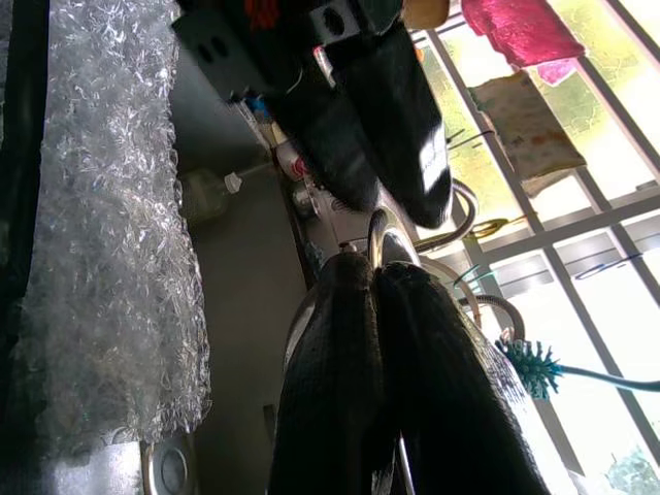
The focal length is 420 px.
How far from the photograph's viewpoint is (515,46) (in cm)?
75.4

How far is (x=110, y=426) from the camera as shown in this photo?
4.93 inches

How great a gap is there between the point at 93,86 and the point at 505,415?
0.196m

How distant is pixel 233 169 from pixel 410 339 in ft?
2.145

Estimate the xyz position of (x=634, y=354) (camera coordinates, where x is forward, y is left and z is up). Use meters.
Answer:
(0.578, -0.435, -0.158)

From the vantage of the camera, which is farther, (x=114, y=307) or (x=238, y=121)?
(x=238, y=121)

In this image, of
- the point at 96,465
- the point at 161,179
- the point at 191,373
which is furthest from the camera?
the point at 161,179

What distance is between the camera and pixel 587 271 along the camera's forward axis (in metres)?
0.619

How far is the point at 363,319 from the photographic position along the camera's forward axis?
7.0 cm

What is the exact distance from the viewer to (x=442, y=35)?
2.730 feet

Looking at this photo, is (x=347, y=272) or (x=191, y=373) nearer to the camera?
(x=347, y=272)

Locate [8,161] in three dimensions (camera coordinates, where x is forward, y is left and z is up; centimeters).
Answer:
(13.7, 10.7, 2.7)

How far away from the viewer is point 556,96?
2.434ft

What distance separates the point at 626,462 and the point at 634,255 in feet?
0.949

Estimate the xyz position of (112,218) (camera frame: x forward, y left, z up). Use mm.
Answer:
(156, 82, 9)

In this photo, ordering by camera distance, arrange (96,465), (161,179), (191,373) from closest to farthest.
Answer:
(96,465) → (191,373) → (161,179)

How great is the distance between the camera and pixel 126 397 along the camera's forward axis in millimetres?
130

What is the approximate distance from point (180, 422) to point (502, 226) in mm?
610

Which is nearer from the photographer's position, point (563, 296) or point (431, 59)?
point (563, 296)

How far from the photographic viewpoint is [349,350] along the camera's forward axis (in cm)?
6.5

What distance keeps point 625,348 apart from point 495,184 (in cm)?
31.0

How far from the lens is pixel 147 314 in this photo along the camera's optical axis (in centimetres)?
14.7
